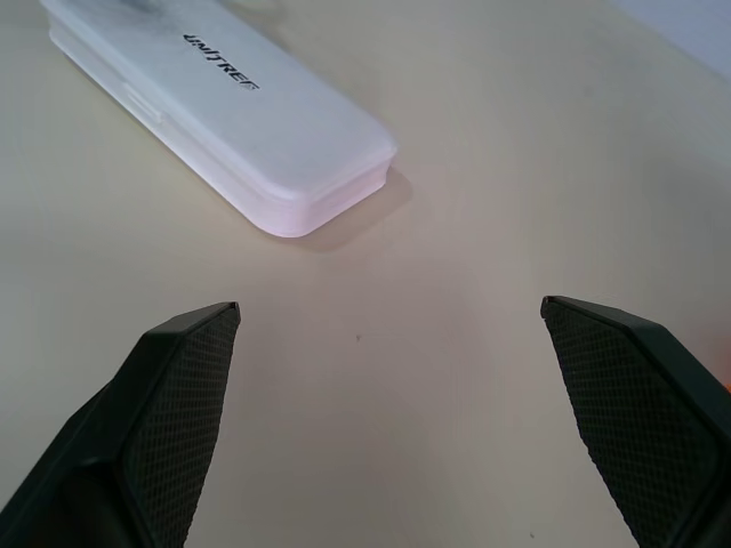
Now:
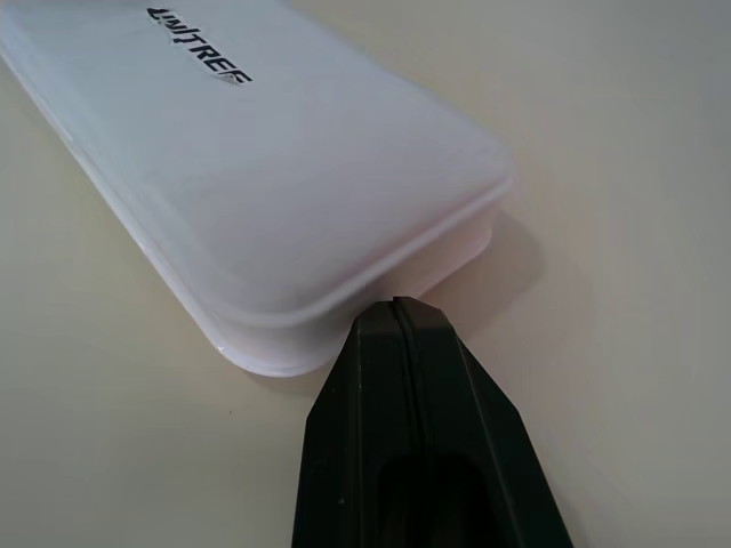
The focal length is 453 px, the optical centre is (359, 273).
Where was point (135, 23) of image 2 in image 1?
[158, 41]
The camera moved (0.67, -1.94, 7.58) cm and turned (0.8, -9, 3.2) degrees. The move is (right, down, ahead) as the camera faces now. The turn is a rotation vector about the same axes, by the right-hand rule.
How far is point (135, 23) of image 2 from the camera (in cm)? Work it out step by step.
In image 1: (158, 41)
Lens distortion: small
With the camera's turn undone = (158, 41) rotated by (-0.8, 9, -3.2) degrees = (228, 70)
Parallax in x = 228 − 135 = 93 px
Pixels from centre = 228 − 359 = -131 px
Depth = (focal length × move right − pixels from centre × move ahead) / parallax = (453 × 0.67 − (-131) × 7.58) / 93 = (303.51 − (-992.98)) / 93 = 1296.49 / 93 = 13.9 cm
